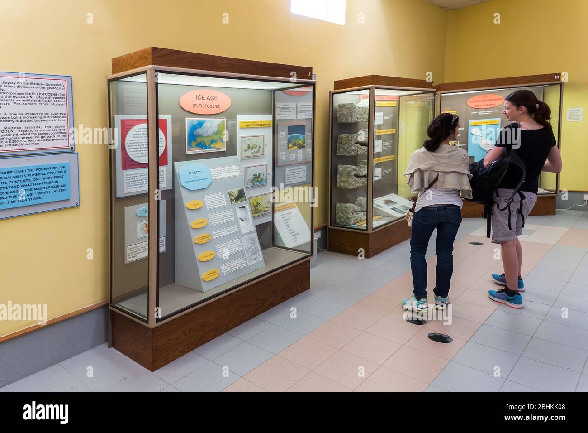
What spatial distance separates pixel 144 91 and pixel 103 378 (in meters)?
1.79

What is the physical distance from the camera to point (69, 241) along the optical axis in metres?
3.02

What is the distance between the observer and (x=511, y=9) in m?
7.87

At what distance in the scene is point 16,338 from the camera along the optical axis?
2787 millimetres

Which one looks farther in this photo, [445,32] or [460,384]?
[445,32]

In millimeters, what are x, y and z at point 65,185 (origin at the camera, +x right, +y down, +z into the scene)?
(-1474, -203, 2932)

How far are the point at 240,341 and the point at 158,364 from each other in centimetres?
62

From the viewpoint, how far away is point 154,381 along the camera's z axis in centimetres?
281

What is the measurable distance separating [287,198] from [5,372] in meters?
2.61

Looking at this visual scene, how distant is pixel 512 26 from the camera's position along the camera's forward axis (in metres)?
7.91

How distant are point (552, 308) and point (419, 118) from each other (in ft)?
10.6

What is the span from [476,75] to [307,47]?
4.70 meters

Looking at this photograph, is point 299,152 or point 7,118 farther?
point 299,152

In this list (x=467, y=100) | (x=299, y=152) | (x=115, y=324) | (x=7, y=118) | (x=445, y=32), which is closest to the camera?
(x=7, y=118)

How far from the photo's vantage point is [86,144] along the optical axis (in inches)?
119

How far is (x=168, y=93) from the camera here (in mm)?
3051

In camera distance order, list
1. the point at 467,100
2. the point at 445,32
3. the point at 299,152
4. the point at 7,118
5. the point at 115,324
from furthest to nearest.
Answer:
the point at 445,32 > the point at 467,100 > the point at 299,152 > the point at 115,324 > the point at 7,118

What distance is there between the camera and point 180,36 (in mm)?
3670

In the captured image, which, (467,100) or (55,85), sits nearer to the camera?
(55,85)

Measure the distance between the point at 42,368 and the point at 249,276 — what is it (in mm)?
1548

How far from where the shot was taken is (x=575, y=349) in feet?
10.2

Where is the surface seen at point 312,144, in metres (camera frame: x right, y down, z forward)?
(0.18, -0.69, 4.35)

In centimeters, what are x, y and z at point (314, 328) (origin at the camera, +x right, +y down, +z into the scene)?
(16, 86, 351)
